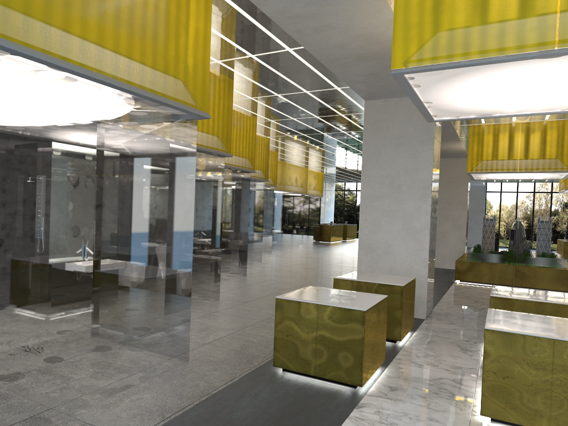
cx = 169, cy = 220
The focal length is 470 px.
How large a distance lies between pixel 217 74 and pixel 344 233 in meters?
36.6

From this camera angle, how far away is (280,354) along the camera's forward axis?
7.07 metres

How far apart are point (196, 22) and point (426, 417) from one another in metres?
6.14

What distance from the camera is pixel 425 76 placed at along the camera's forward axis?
19.0 ft

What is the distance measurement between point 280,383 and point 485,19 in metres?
5.11

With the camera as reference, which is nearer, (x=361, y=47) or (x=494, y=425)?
(x=494, y=425)

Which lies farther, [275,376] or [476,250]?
[476,250]

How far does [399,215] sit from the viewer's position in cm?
1166

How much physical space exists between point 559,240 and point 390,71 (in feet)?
78.2

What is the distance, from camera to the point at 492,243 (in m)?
19.2

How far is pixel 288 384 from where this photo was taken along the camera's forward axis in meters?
6.68

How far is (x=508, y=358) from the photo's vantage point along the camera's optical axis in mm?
5473

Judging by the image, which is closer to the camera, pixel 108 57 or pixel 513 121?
pixel 108 57

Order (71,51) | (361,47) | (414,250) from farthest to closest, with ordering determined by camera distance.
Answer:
(414,250) > (361,47) > (71,51)

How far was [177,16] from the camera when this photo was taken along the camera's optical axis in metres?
6.65

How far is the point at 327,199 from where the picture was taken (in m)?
49.0

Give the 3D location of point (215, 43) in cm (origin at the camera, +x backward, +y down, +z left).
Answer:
(-989, -369, -99)

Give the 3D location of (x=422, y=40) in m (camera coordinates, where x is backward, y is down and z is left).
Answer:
(-5.45, -2.07, -2.93)

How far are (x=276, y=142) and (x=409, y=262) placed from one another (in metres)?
12.9

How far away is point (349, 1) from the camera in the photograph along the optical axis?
6.52 metres

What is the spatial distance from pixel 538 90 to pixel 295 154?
22.2m

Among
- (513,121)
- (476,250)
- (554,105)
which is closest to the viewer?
(554,105)

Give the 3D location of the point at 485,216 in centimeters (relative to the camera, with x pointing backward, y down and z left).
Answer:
(-1948, -15, -1303)
